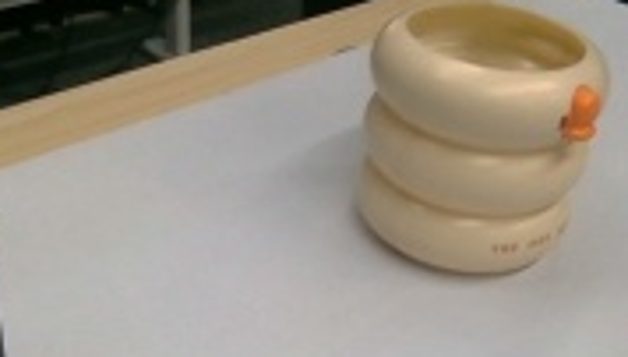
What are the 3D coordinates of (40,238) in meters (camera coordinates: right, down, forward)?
(-0.125, 0.028, 0.346)

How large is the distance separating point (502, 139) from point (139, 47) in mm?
1874

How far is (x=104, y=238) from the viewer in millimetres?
350

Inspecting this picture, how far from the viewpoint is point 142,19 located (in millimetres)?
2219

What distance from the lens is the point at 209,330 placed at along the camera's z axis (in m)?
0.307

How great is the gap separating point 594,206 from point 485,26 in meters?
0.118

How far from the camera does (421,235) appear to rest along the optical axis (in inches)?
13.27

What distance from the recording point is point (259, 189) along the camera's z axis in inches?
15.67

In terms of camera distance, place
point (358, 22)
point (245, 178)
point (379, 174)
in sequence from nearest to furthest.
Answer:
point (379, 174) < point (245, 178) < point (358, 22)

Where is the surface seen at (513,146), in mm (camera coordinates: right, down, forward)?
(80, -13, 309)

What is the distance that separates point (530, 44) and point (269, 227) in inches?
5.96

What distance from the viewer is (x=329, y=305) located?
327mm

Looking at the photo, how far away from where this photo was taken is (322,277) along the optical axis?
1.122 feet

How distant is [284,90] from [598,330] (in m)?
0.250

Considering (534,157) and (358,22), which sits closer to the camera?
(534,157)

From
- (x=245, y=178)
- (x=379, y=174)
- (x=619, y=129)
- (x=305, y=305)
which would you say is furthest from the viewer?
(x=619, y=129)

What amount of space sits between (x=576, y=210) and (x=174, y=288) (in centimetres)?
21.6

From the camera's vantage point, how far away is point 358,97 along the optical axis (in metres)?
0.496

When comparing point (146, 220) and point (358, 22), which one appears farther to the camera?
point (358, 22)

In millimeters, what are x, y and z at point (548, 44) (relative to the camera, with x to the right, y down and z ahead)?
(108, -62, 357)

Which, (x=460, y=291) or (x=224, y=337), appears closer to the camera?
(x=224, y=337)

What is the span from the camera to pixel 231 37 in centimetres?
222.4

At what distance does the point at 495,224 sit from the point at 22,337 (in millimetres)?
200
